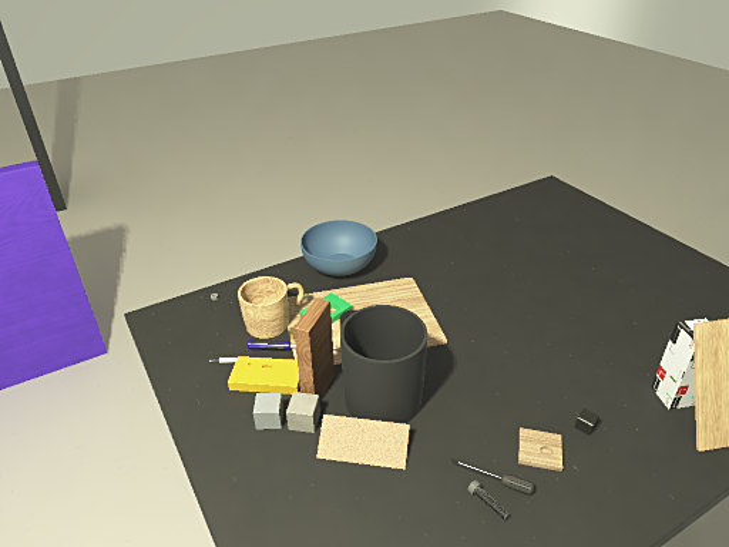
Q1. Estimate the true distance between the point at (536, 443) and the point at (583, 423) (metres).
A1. 0.08 m

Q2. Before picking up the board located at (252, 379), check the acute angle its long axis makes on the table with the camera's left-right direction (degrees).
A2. 6°

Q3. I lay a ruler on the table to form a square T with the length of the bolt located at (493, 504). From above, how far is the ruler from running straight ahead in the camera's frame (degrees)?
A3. 51°

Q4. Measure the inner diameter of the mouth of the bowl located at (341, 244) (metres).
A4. 0.15 m

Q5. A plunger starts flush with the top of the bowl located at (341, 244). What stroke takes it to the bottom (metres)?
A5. 0.06 m

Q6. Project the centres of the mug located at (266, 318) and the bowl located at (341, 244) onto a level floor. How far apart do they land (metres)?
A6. 0.23 m

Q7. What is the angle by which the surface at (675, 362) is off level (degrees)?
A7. 90°

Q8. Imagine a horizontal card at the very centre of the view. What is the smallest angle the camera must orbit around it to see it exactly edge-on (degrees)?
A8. 36°

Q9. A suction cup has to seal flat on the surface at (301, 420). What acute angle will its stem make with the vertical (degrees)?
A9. 88°

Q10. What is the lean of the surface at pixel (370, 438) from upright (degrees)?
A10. 60°

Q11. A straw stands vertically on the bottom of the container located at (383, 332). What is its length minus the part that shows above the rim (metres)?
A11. 0.14 m

